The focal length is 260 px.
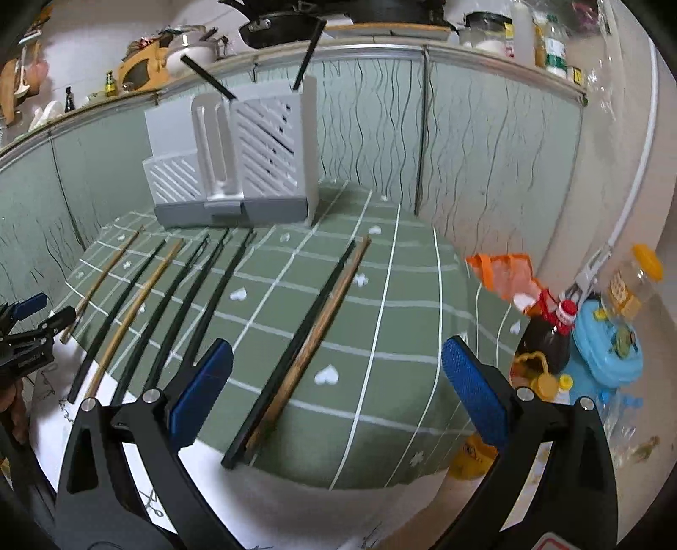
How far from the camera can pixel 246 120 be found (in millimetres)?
232

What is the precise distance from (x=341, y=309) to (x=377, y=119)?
53.3 cm

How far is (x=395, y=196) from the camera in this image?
2.154ft

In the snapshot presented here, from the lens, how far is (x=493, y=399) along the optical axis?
2.62 inches

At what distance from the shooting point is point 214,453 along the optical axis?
0.367 ft

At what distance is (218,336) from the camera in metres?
0.183

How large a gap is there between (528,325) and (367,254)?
1.302 ft

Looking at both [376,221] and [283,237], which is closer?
[283,237]

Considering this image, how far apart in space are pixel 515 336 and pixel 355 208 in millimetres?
267

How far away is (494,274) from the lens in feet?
1.771

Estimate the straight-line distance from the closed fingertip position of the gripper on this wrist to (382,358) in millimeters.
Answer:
55

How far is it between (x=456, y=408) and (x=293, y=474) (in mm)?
130

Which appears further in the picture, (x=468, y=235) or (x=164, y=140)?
(x=468, y=235)

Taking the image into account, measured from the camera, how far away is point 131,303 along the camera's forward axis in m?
0.207

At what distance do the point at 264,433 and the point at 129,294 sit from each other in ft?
0.706

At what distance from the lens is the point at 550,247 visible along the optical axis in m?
0.568

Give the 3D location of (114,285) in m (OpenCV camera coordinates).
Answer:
(-0.264, 0.018, 0.227)

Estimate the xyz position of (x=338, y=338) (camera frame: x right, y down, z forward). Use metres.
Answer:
(0.002, 0.049, 0.184)

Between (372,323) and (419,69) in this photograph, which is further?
(419,69)

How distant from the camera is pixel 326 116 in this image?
0.577m

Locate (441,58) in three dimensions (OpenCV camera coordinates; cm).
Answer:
(23.5, -47.3, 40.0)

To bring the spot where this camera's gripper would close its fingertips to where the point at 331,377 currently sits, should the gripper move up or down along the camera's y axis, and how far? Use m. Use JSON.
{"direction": "down", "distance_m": 0.033}

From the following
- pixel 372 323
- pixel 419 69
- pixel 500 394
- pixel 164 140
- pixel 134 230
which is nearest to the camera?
pixel 500 394

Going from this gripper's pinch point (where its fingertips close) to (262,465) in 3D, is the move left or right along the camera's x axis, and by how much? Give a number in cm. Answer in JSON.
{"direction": "left", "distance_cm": 4.1}

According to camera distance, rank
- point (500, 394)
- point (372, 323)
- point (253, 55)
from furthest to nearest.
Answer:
point (253, 55), point (372, 323), point (500, 394)

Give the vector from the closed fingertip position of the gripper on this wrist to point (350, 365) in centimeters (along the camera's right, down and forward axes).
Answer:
(0.9, 2.7, 3.7)

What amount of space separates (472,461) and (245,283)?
443 millimetres
